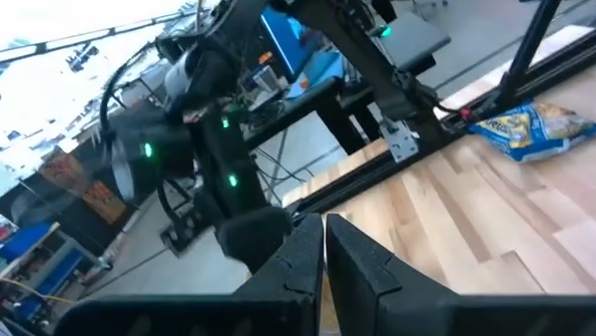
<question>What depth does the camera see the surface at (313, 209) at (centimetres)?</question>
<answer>approx. 73.7 cm</answer>
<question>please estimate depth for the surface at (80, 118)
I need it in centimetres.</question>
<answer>approx. 482.2 cm</answer>
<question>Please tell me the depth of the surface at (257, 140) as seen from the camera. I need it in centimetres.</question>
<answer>approx. 110.9 cm</answer>
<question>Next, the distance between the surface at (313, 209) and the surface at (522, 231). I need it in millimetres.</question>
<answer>approx. 413 mm</answer>
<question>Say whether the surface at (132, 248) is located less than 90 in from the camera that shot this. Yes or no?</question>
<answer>no</answer>
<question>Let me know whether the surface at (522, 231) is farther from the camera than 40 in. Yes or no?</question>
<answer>no</answer>
